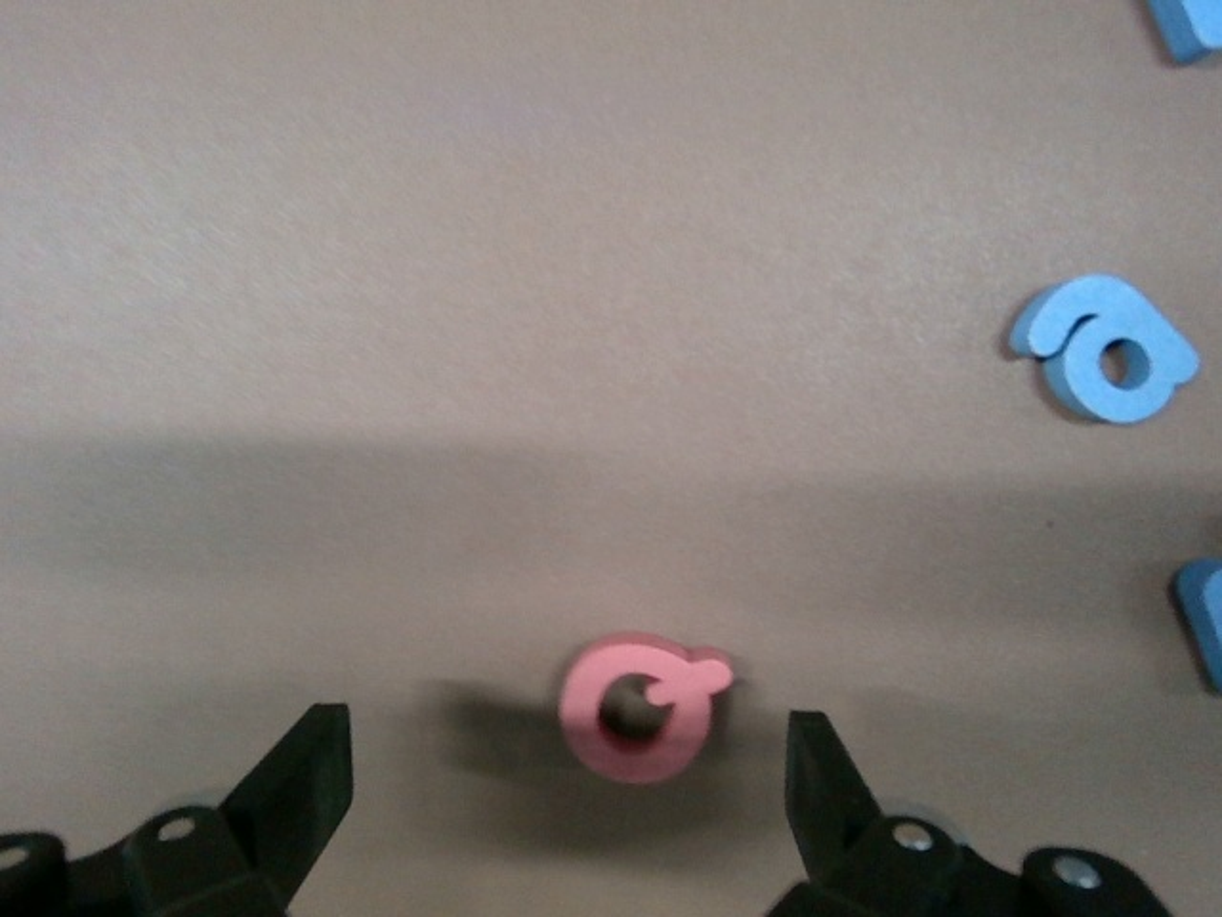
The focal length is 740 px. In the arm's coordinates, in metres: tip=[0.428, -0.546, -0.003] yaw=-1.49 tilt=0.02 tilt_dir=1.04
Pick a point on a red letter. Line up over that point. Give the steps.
Red letter: pixel (644, 709)
Spot straight below the gripper: (570, 746)
Error right in the picture ≈ 0.017 m
Error up in the picture ≈ 0.006 m
Picture right, in the arm's axes = (cos(yaw), sin(yaw)) = (cos(-1.49), sin(-1.49)) = (0.081, -0.997)
Picture up, in the arm's axes = (-sin(yaw), cos(yaw)) = (0.997, 0.081)
Move = error right × picture right + error up × picture up = 0.017 × (0.081, -0.997) + 0.006 × (0.997, 0.081) = (0.007, -0.016) m
New position = tip + move = (0.428, -0.546) + (0.007, -0.016) = (0.435, -0.562) m
Distance to move = √(0.007² + (-0.016)²) = 0.017 m
Lined up before moving (within 0.02 m)? 0.017 < 0.02, so yes
